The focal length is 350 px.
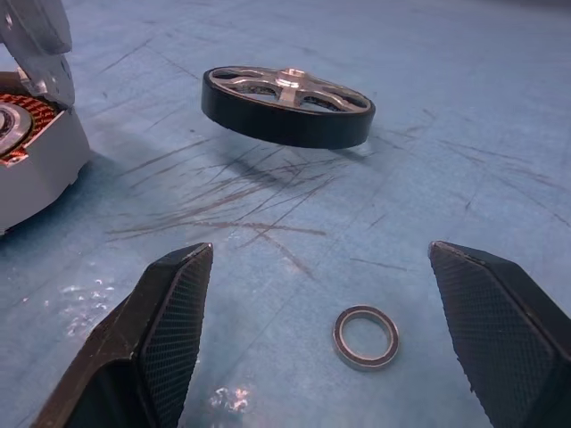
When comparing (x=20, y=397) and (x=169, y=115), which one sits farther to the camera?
(x=169, y=115)

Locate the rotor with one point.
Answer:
(285, 102)

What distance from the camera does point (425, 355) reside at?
111mm

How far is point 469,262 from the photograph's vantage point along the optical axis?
0.08m

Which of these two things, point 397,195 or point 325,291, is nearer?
point 325,291

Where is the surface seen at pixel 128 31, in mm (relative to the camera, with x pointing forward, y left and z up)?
(299, 132, 160)

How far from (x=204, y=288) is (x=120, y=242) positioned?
0.189ft

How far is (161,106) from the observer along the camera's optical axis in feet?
0.70

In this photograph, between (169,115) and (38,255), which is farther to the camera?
(169,115)

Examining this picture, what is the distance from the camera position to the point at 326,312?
0.396ft

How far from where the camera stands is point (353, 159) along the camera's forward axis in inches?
7.17

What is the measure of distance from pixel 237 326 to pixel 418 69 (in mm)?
239

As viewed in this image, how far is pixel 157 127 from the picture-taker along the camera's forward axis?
19.6 cm

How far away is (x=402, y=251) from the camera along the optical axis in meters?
0.14

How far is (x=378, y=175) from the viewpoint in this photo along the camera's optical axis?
0.17 meters

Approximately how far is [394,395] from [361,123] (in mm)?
111

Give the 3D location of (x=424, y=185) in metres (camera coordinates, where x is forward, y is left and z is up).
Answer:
(0.169, -0.069, 0.015)

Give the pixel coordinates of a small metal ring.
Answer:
(365, 337)

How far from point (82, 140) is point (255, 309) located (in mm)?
110
